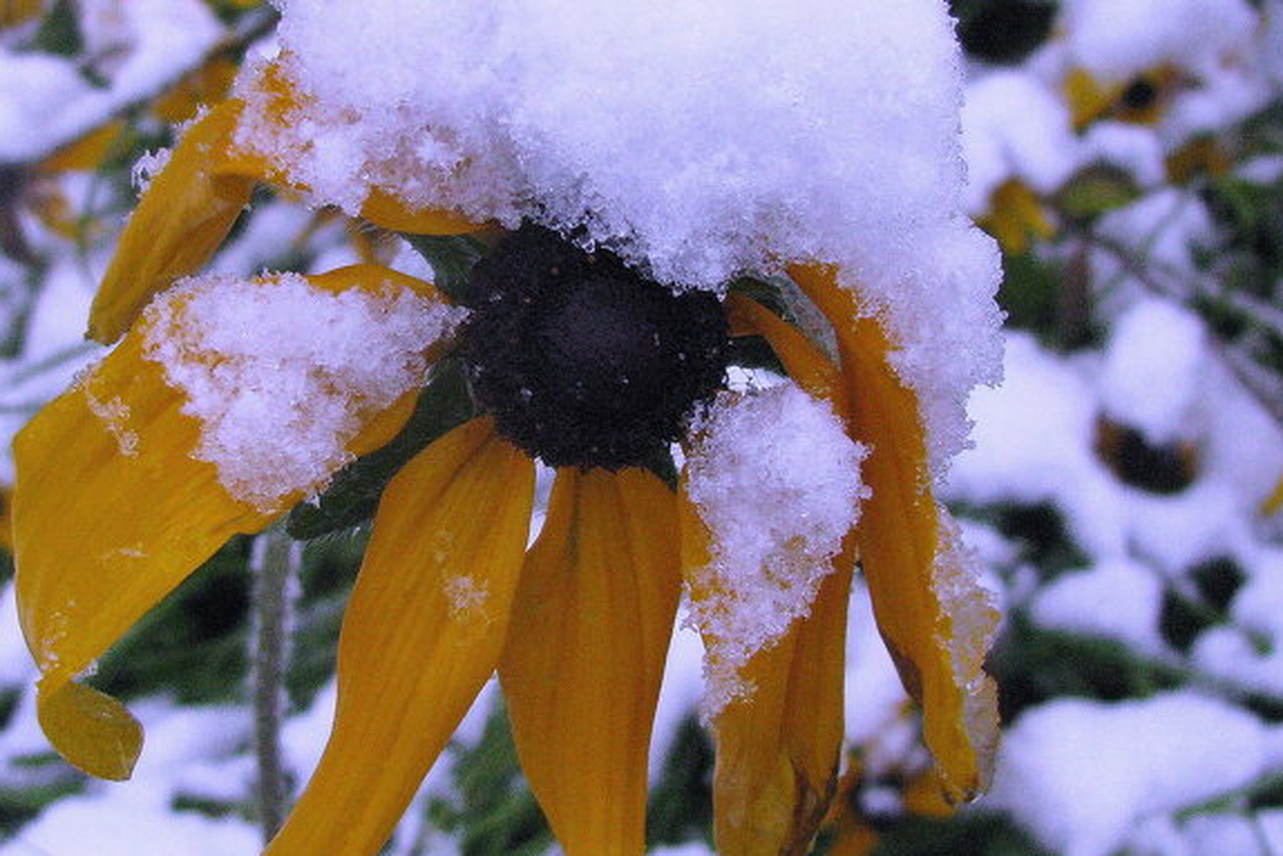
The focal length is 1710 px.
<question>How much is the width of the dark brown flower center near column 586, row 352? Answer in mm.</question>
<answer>16 mm</answer>
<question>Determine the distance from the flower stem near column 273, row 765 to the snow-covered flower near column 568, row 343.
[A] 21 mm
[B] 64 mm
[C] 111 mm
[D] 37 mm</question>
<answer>B</answer>
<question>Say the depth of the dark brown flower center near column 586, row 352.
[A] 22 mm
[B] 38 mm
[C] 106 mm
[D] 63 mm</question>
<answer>C</answer>
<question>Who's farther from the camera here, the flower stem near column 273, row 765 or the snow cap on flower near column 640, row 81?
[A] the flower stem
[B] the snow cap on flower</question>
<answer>A</answer>
